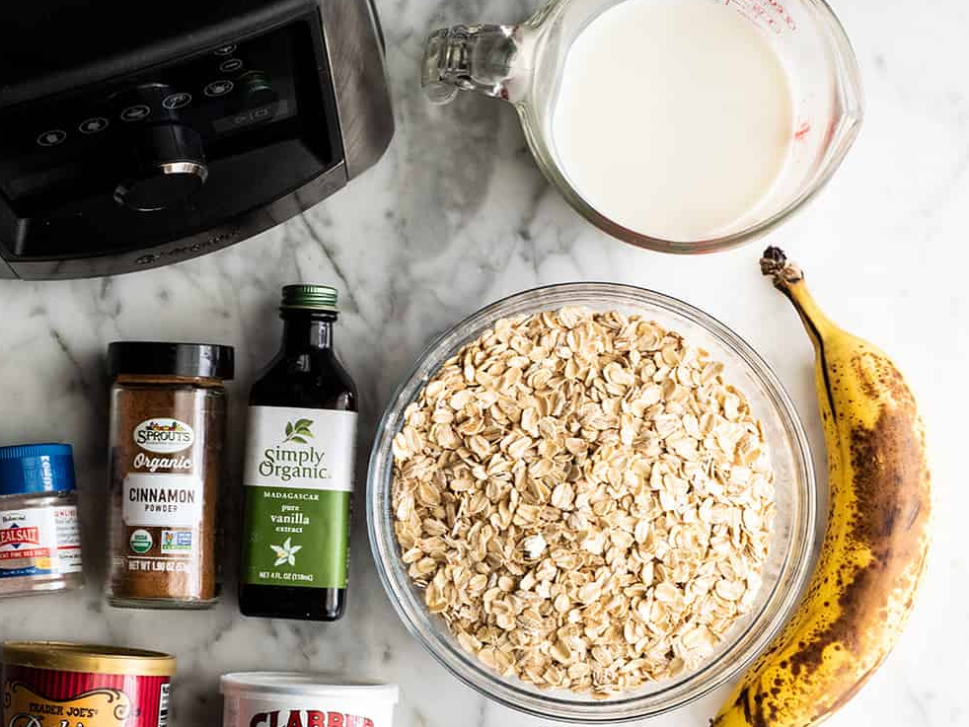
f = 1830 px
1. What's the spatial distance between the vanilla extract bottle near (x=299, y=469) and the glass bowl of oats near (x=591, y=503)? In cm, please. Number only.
11.5
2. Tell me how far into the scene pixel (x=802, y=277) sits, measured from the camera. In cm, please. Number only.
74.7
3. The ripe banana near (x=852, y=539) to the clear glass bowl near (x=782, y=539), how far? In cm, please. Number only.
2.9
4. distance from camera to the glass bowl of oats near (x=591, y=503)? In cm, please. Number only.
70.9
